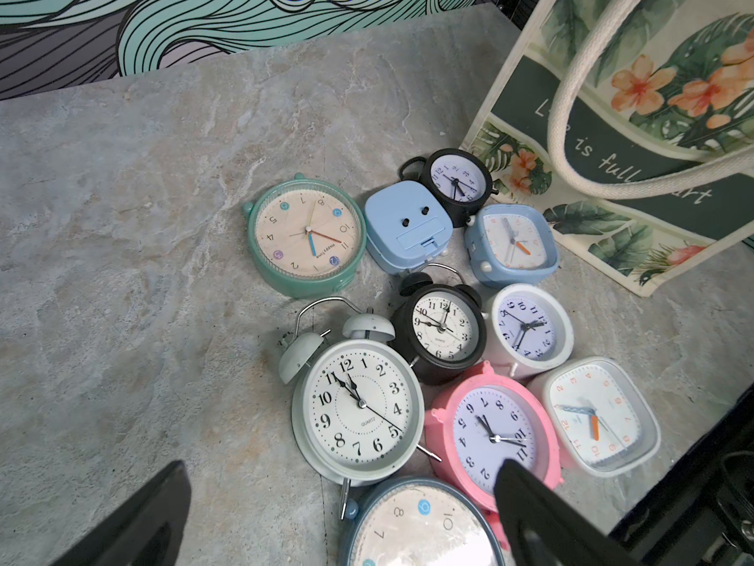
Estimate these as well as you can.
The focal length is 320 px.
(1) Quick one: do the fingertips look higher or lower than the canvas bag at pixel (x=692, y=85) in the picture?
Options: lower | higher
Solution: lower
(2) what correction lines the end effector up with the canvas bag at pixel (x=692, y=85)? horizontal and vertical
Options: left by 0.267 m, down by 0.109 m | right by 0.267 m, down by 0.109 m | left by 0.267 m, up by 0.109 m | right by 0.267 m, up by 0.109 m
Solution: right by 0.267 m, up by 0.109 m
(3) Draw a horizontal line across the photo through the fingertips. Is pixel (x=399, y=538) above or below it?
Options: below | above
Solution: below
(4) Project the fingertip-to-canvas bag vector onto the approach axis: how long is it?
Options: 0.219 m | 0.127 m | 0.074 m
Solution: 0.219 m
